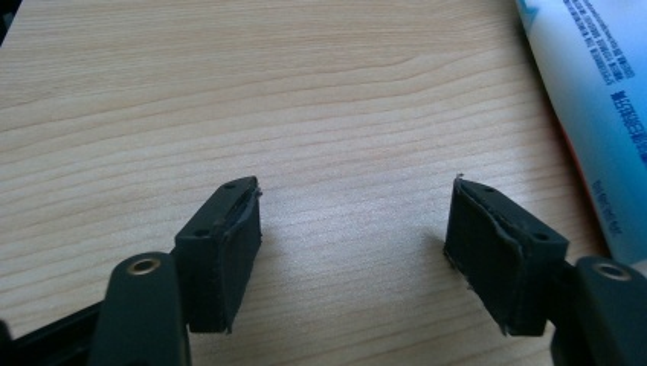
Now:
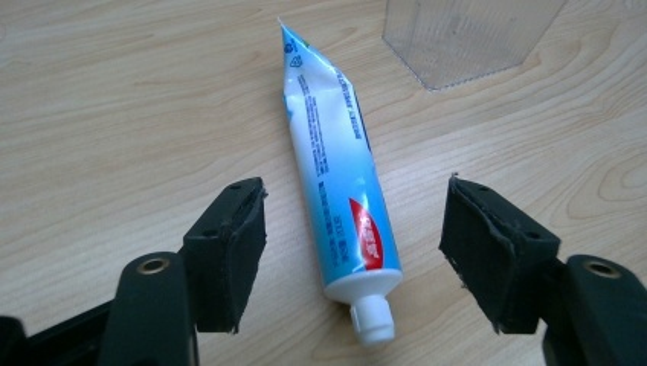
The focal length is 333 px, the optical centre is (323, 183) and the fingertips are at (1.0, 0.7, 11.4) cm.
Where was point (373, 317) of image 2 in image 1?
out of view
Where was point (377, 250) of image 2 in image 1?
out of view
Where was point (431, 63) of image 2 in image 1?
out of view
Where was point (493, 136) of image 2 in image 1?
out of view
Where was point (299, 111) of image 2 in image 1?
[552, 4]
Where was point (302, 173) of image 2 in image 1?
[560, 87]
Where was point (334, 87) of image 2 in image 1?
out of view
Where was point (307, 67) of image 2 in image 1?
out of view
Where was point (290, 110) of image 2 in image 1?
[532, 6]
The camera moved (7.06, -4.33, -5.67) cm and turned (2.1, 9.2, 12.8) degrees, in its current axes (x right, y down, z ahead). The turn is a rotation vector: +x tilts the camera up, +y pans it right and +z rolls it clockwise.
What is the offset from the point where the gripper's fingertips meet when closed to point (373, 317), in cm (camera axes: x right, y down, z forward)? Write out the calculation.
In image 1: out of view, so can't triangulate
Depth by eye ~ 14.1 cm
Right of the camera = (x - centre x) * depth / focal length = (373 - 323) * 14.1 / 333 = 2.1 cm
Down from the camera = (y - centre y) * depth / focal length = (317 - 183) * 14.1 / 333 = 5.7 cm
From the fingertips = (right, down, depth) - fingertips = (2.1, 5.7, 14.1) - (1.0, 0.7, 11.4) = (1.1, 5.0, 2.7) cm
Would closing now pinch that exact spot? no
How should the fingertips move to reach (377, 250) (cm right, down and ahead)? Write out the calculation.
In image 1: out of view, so can't triangulate
Depth by eye ~ 14.7 cm
Right of the camera = (x - centre x) * depth / focal length = (377 - 323) * 14.7 / 333 = 2.4 cm
Down from the camera = (y - centre y) * depth / focal length = (250 - 183) * 14.7 / 333 = 3.0 cm
From the fingertips = (right, down, depth) - fingertips = (2.4, 3.0, 14.7) - (1.0, 0.7, 11.4) = (1.4, 2.3, 3.3) cm
Would closing now pinch that exact spot? no
